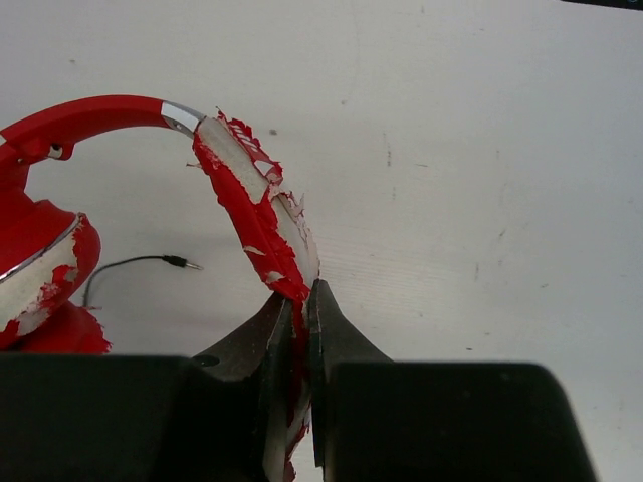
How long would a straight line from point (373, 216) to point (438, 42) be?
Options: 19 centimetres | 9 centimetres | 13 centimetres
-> 19 centimetres
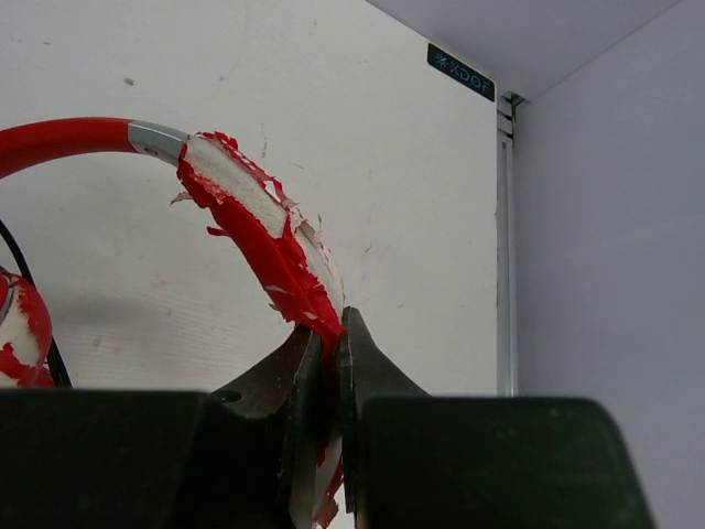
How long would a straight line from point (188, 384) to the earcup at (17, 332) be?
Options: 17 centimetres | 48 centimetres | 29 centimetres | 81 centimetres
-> 17 centimetres
